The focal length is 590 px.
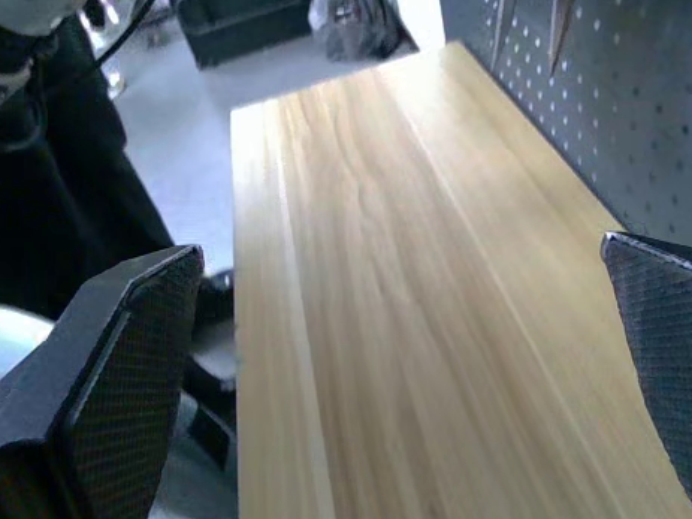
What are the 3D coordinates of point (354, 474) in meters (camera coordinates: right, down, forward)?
(0.005, 0.118, 0.332)

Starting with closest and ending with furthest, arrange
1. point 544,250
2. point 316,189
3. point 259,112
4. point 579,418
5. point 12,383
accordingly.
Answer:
point 12,383
point 579,418
point 544,250
point 316,189
point 259,112

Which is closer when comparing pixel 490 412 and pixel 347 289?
pixel 490 412

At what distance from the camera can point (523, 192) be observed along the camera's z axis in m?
0.467

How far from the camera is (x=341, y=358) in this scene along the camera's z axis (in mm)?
395

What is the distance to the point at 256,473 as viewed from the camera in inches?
13.80

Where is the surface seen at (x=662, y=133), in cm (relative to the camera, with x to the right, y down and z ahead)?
(19.6, -7.8, 35.7)

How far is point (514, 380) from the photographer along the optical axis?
0.350m

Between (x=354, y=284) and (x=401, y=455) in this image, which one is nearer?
(x=401, y=455)

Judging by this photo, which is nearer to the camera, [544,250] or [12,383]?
[12,383]

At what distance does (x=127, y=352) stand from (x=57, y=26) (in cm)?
34.5

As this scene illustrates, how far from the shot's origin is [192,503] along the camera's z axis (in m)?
0.537

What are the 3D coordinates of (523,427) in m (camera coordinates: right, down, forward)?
(0.097, 0.091, 0.328)

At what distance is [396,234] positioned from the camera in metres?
0.472

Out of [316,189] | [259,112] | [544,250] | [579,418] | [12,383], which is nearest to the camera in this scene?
[12,383]

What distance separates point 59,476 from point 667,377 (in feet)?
0.261

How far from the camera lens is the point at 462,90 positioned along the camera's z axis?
0.607 m

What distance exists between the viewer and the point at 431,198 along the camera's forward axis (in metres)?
0.492

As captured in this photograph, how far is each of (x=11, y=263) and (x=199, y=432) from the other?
472 mm

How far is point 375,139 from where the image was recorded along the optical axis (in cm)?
58.0

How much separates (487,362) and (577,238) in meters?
0.122

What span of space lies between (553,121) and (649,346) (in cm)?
46.1

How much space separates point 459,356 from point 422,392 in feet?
0.110
